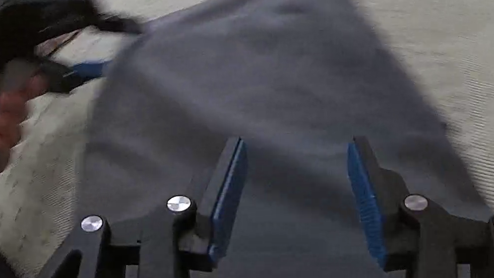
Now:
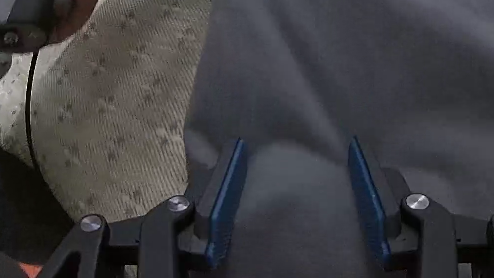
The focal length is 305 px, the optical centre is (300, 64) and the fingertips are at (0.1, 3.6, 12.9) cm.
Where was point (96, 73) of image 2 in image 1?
[31, 182]
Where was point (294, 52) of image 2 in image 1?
[126, 168]
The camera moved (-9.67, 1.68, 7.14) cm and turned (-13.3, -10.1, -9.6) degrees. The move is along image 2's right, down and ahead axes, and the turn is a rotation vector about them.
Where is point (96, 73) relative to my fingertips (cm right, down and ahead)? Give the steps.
In image 1: (31, 182)
Lens distortion: too large to triangulate
Estimated depth ≈ 23.3 cm
Right of the camera ≈ -18.6 cm
Down from the camera ≈ 0.9 cm
From the fingertips = (right, down, depth) - fingertips = (-18.6, 0.9, 23.3) - (0.1, 3.6, 12.9) = (-18.7, -2.7, 10.4) cm
Would the fingertips close on that exact spot? no
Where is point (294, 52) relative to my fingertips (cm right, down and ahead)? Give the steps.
In image 1: (126, 168)
Lens distortion: too large to triangulate
Estimated depth ≈ 14.9 cm
Right of the camera = (x - centre x) · depth / focal length = (294 - 300) · 14.9 / 305 = -0.3 cm
Down from the camera = (y - centre y) · depth / focal length = (52 - 64) · 14.9 / 305 = -0.6 cm
From the fingertips = (right, down, depth) - fingertips = (-0.3, -0.6, 14.9) - (0.1, 3.6, 12.9) = (-0.4, -4.2, 2.0) cm
Would the fingertips close on that exact spot? no
